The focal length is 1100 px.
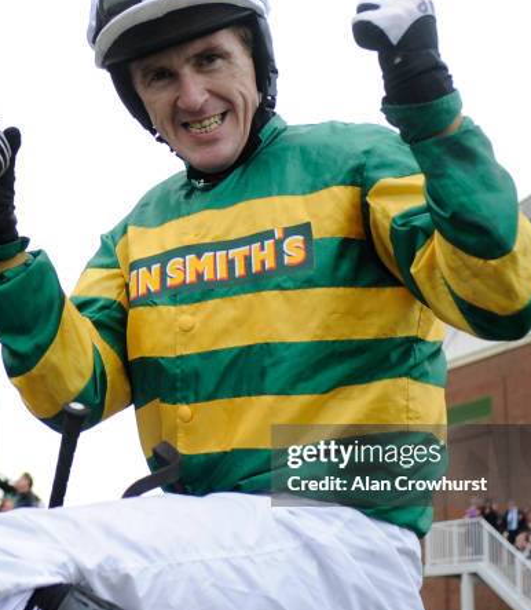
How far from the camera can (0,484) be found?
1155cm

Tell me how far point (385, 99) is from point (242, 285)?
524mm

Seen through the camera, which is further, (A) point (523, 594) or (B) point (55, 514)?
(A) point (523, 594)

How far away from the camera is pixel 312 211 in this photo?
238 cm

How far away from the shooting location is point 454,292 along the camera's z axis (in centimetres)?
211

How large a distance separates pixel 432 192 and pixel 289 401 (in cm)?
52

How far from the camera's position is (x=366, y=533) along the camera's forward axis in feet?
6.85

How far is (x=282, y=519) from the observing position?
2058 millimetres

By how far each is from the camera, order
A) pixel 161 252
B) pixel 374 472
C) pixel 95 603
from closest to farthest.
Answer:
pixel 95 603, pixel 374 472, pixel 161 252

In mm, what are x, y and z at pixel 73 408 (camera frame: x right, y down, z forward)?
(-373, 201, 2140)

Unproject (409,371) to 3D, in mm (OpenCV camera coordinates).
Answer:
(297, 136, 2284)

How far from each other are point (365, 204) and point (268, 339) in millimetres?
364

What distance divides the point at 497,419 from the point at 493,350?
150 cm

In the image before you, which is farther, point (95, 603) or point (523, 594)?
point (523, 594)

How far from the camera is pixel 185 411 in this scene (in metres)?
2.33

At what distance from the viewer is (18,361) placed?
96.6 inches

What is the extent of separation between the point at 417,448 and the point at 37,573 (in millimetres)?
829

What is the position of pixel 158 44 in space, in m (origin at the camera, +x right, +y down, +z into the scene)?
(-0.23, -0.57, 2.42)

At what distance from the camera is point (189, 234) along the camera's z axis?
2532 millimetres

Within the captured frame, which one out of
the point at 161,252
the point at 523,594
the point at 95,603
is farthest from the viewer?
the point at 523,594

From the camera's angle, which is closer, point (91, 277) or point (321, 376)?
point (321, 376)

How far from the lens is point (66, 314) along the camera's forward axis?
2.49 meters

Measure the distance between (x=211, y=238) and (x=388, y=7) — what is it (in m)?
0.69
